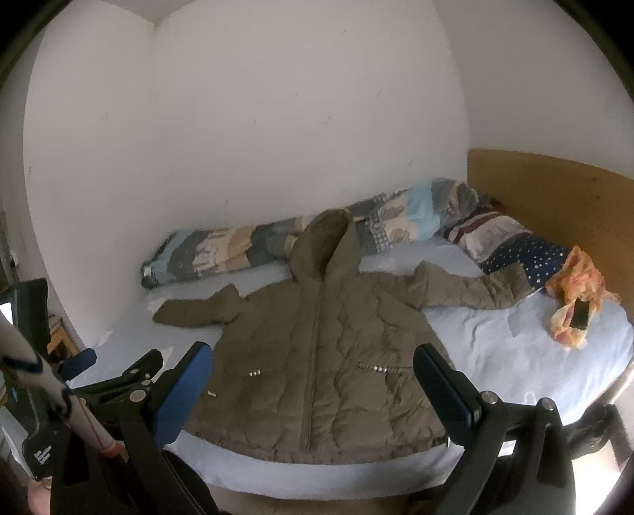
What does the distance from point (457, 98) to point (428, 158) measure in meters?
0.556

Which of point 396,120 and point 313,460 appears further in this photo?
point 396,120

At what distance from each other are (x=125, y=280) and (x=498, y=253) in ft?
5.281

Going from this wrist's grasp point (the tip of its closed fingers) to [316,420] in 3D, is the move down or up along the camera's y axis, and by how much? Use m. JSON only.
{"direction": "down", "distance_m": 0.205}

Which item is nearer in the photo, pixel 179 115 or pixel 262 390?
pixel 262 390

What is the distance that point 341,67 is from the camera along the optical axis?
106.0 cm

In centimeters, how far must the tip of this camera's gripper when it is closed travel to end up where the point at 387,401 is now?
29.8

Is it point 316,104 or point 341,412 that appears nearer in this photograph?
point 341,412

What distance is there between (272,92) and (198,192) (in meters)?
0.769

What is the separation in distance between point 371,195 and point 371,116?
498mm

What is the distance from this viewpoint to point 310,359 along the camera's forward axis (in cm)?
47.0

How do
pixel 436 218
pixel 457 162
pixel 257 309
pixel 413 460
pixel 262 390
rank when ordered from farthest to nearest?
pixel 457 162
pixel 436 218
pixel 257 309
pixel 262 390
pixel 413 460

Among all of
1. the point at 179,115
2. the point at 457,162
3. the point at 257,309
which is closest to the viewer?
the point at 257,309

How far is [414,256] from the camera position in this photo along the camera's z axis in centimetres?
92.5

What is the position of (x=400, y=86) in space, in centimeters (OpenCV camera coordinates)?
(53.5, -113.5, 110.5)

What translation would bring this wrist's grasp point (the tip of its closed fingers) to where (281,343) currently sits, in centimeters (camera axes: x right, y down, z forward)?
(-7.4, 12.9, 40.1)

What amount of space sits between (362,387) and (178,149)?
158.9 centimetres

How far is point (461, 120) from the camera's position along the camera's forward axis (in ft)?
3.856

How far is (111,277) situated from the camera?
82.6 centimetres

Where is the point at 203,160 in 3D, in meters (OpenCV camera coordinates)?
(-0.677, -0.681, 1.271)

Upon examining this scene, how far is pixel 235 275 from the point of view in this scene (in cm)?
107.4

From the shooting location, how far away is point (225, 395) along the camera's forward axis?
406 millimetres

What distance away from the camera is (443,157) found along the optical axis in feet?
4.232

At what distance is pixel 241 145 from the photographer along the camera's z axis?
49.31 inches

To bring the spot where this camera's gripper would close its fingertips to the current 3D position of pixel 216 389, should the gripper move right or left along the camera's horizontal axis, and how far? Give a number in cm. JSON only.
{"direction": "left", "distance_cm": 19.7}

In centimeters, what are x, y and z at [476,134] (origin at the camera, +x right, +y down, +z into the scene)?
(104.4, -87.5, 110.8)

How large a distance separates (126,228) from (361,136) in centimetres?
140.0
